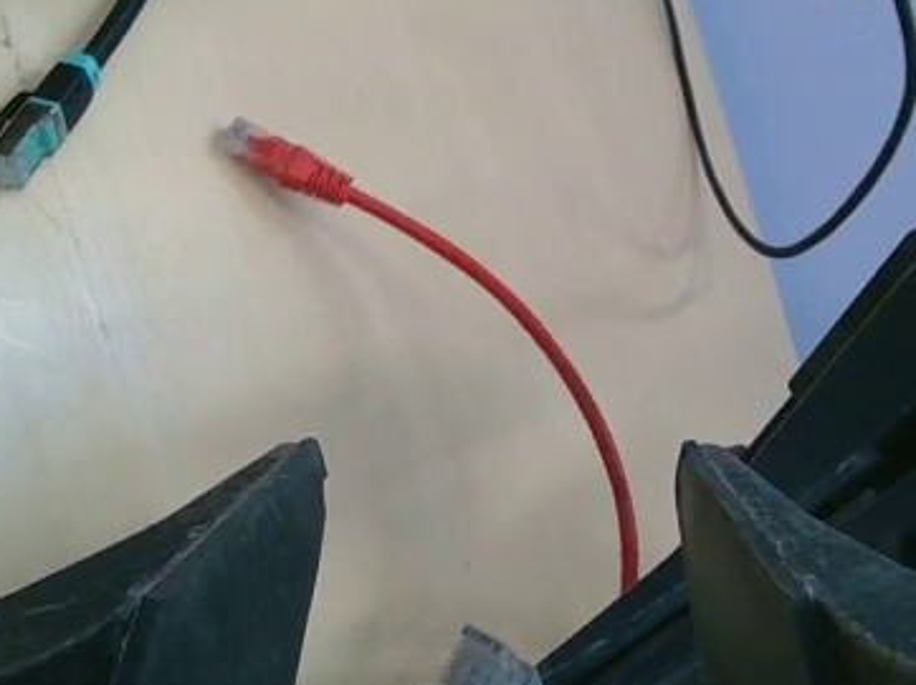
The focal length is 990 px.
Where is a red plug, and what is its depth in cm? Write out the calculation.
Pixel: (269, 155)
Edges: (221, 131), (348, 194)
Size in the image = sqrt((348 - 221)**2 + (194 - 131)**2) = 142 px
True size ~ 4.5 cm
Distance = focal length * true size / size in the image = 990 * 4.5 / 142 = 31.4 cm
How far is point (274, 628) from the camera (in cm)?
12.2
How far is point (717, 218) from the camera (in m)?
0.700
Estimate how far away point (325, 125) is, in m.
0.363
